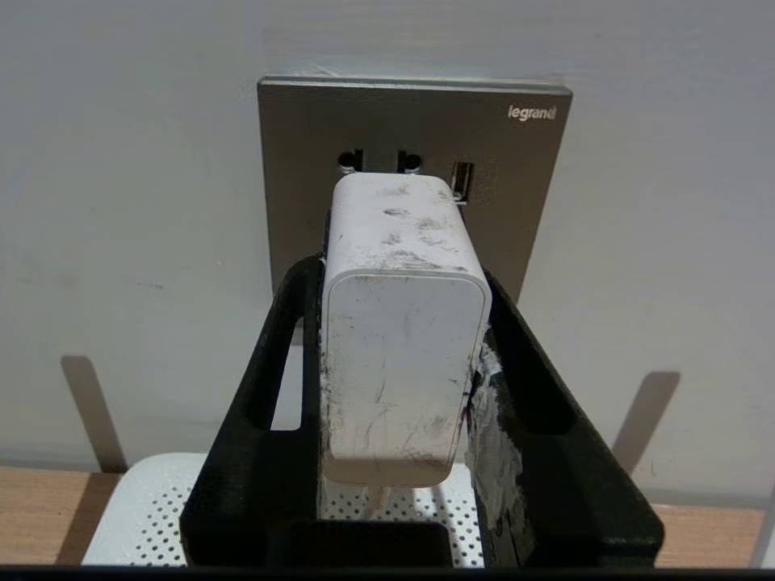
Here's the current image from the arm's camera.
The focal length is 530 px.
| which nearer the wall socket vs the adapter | the adapter |
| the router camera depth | 200mm |
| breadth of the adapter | 30mm |
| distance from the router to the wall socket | 148mm |
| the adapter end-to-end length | 70mm |
